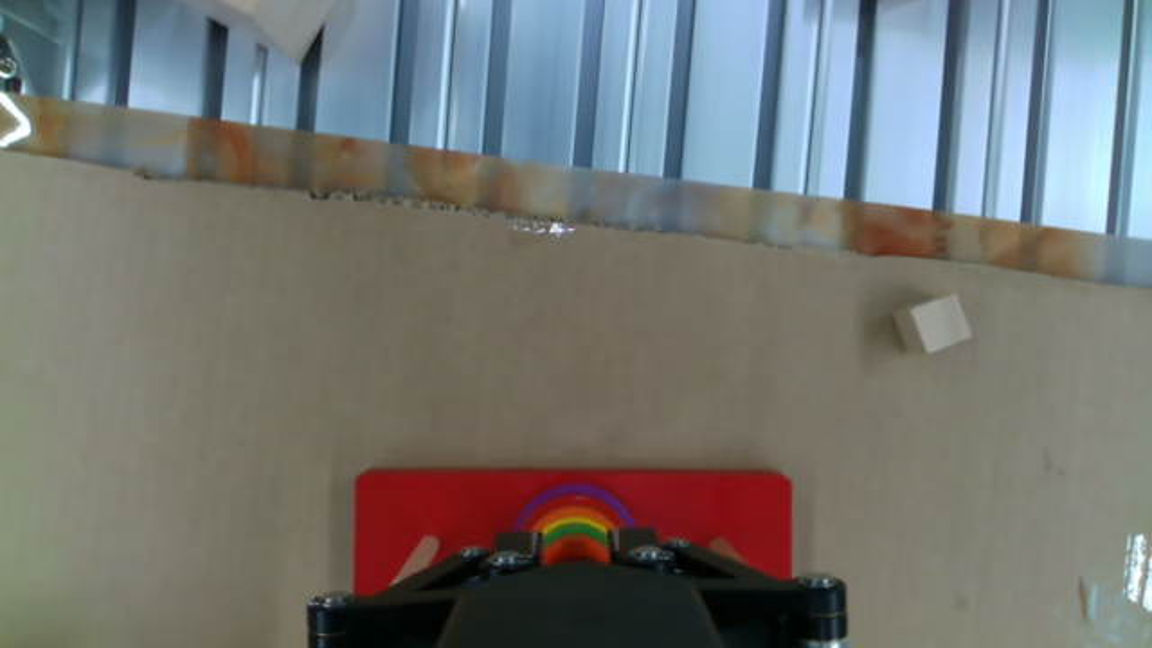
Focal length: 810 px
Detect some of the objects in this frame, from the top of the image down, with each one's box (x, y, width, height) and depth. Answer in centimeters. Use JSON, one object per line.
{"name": "wooden block", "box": [893, 293, 77, 62], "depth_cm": 33.1}
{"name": "red board", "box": [355, 470, 437, 126], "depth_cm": 33.0}

